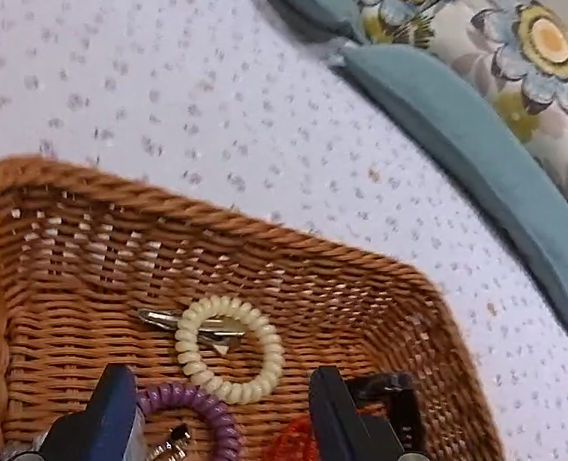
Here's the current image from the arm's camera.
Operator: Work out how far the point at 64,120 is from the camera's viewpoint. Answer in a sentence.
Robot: The estimated depth of the point at 64,120 from the camera is 27.8 centimetres.
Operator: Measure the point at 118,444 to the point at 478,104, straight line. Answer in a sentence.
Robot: The vector from the point at 118,444 to the point at 478,104 has a length of 80.6 centimetres.
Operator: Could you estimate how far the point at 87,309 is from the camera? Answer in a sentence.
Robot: The range from the camera to the point at 87,309 is 19.3 centimetres.
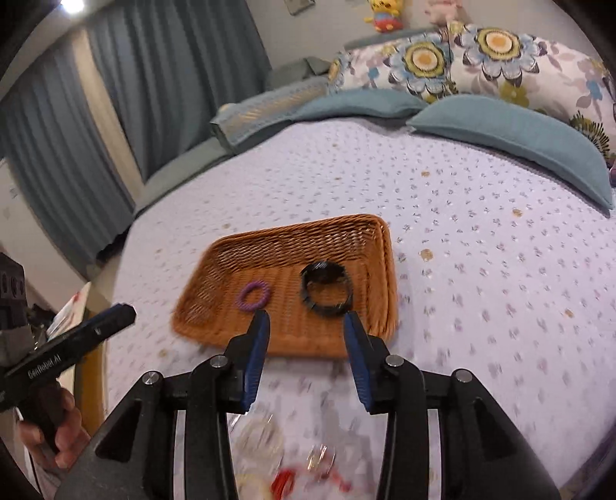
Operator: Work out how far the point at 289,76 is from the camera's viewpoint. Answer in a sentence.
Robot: The estimated depth of the point at 289,76 from the camera is 150.2 centimetres.
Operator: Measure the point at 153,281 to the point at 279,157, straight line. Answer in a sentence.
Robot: The vector from the point at 153,281 to the point at 279,157 has a length of 57.8 centimetres.
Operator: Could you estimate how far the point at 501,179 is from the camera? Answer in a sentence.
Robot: The range from the camera to the point at 501,179 is 35.5 centimetres.
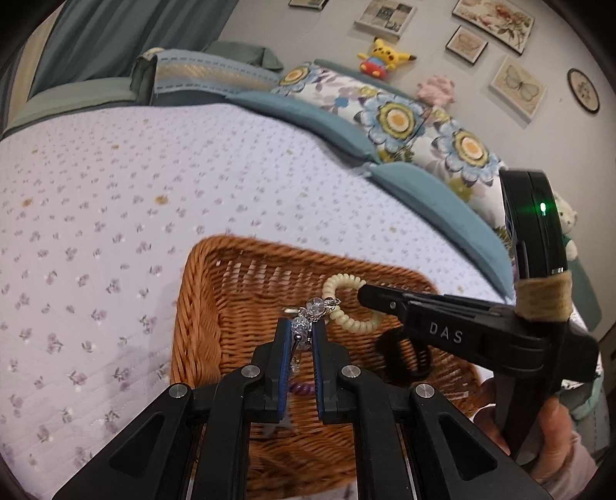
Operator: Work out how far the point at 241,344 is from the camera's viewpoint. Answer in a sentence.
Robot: The estimated depth of the point at 241,344 from the camera is 18.4 centimetres.
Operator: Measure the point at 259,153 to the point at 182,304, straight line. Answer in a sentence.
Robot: The vector from the point at 259,153 to the point at 182,304 has a length of 49.5 centimetres.
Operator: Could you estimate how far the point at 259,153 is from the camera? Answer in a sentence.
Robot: The range from the camera to the point at 259,153 is 52.9 centimetres.
